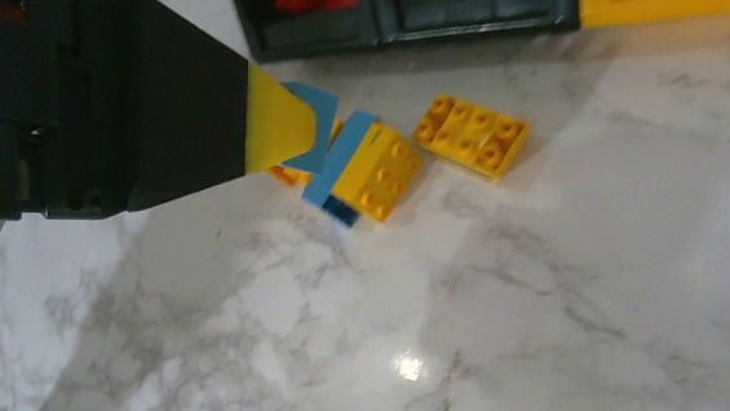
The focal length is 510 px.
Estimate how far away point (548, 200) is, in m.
0.261
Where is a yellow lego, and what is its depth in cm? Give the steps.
Pixel: (481, 137)
Edges: (456, 161), (484, 107)
Size in the image = √((484 - 456)² + (161 - 107)²) = 61 px
Real size ≈ 3.2 cm
Distance = focal length × real size / size in the image = 510 × 3.2 / 61 = 26.8 cm
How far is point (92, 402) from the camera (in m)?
0.390
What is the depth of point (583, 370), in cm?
22.7
